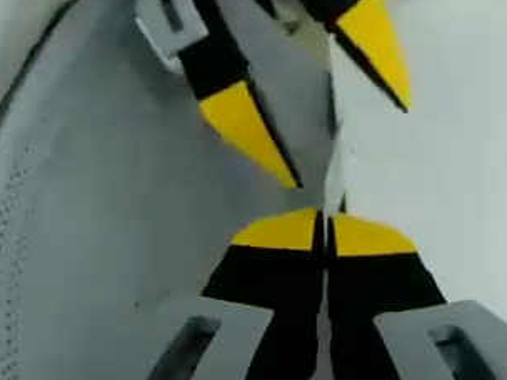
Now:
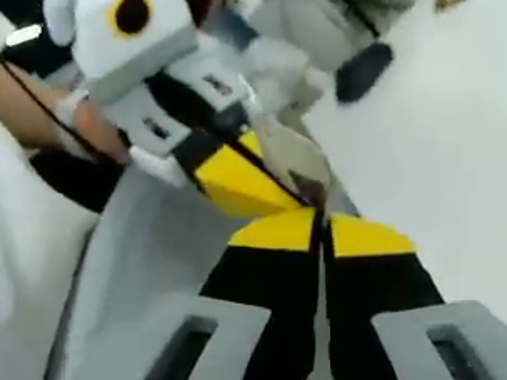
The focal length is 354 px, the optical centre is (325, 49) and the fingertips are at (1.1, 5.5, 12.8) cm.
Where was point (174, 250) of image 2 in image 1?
[140, 67]
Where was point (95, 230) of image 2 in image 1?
[72, 8]
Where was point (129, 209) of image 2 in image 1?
[109, 1]
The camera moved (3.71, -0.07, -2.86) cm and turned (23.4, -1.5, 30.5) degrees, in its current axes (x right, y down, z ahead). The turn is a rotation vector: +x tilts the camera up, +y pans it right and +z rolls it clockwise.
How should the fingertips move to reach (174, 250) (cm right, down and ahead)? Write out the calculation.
Match in image 1: (140, 67)
Lens distortion: too large to triangulate
Depth ≈ 19.3 cm
Right of the camera ≈ -10.2 cm
Down from the camera ≈ 13.5 cm
Offset = (right, down, depth) − fingertips = (-10.2, 13.5, 19.3) − (1.1, 5.5, 12.8) = (-11.3, 8.0, 6.5) cm
Would closing now pinch that exact spot? no
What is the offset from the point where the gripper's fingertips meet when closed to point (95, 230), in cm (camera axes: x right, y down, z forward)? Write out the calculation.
Match in image 1: (72, 8)
Lens distortion: too large to triangulate
Depth ≈ 17.5 cm
Right of the camera ≈ -15.3 cm
Down from the camera ≈ 12.0 cm
Offset = (right, down, depth) − fingertips = (-15.3, 12.0, 17.5) − (1.1, 5.5, 12.8) = (-16.4, 6.5, 4.7) cm
Would closing now pinch that exact spot? no
